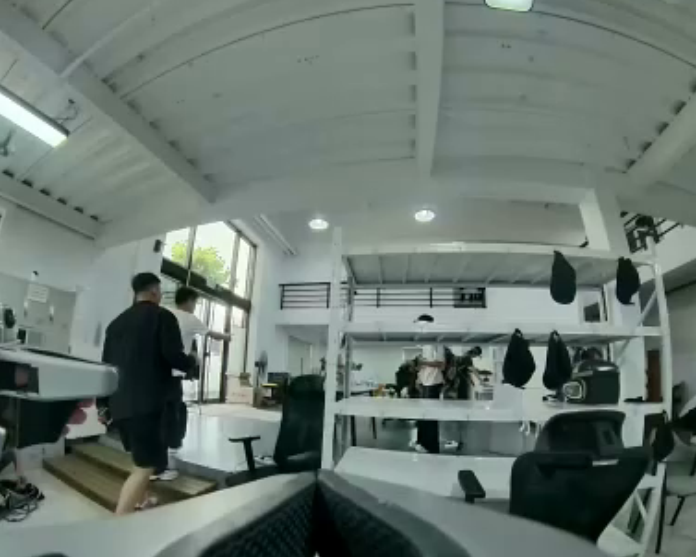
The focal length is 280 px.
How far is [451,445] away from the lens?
9.542 ft

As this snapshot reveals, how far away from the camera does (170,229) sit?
262.0 centimetres

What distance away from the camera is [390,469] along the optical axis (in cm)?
127.7

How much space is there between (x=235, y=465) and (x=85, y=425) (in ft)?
5.781

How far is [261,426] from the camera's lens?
11.442 ft

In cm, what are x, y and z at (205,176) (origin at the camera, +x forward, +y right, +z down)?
(233.0, -124.6, -96.8)

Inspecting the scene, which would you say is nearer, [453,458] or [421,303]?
[453,458]

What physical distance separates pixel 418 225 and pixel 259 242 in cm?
374.7

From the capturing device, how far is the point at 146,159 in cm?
199.5

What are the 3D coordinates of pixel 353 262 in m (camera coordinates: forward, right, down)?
(1.703, 0.034, -0.096)

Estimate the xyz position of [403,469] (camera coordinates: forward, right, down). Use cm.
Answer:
(128.3, 32.8, 102.6)

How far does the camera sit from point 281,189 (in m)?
2.378

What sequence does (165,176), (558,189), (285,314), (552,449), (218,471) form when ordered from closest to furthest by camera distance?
(552,449) → (218,471) → (558,189) → (165,176) → (285,314)

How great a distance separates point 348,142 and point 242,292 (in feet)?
16.486

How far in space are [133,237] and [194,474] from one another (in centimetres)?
263.0

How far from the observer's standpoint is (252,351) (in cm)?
593.1

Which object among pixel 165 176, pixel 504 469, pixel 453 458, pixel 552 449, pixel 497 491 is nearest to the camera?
pixel 552 449

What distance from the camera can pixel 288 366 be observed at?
666.7 cm

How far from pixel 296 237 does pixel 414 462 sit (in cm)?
641.0

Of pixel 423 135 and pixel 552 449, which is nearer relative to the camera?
pixel 552 449

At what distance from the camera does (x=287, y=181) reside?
238.4 cm

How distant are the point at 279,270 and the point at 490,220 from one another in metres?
5.048
